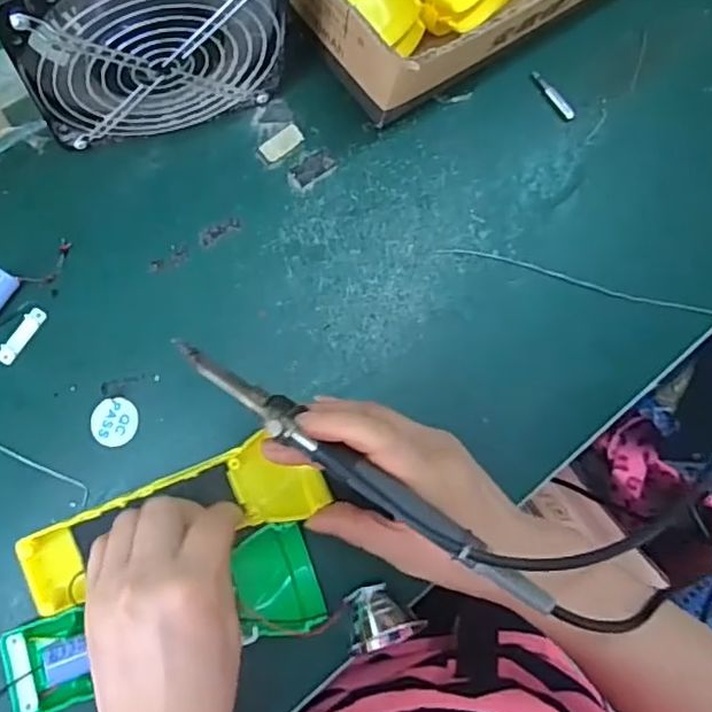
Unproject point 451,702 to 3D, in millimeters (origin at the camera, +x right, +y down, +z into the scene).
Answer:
(39, 154, 351)

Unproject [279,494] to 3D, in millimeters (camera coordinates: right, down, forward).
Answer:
(-47, 72, 387)

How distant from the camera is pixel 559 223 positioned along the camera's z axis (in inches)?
18.11

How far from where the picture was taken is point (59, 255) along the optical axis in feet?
1.306

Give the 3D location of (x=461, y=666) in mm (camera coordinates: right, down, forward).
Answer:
(57, 183, 463)

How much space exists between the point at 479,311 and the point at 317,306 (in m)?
0.102

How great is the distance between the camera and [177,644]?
11.39 inches

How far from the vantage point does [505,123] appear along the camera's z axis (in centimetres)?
46.3

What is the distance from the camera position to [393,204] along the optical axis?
44.0 cm

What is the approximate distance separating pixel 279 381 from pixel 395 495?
0.385 feet

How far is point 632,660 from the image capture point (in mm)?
394

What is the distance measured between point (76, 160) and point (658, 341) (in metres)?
0.395

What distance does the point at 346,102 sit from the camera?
0.444 m

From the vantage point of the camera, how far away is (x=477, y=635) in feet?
1.576

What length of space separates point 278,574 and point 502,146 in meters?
0.306

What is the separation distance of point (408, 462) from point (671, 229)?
0.265m

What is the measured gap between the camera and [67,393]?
15.27 inches

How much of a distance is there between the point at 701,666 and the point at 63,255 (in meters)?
0.410
